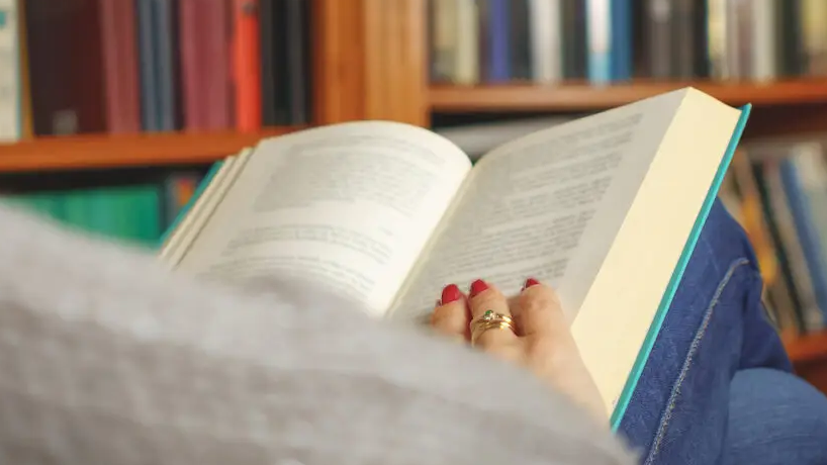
From the viewpoint of this photo, the teal book cover is 40.3 in away.
In this image, the depth of point (101, 281) is roughly 29.6 in.
From the lens, point (42, 27) is about 60.3 in away.
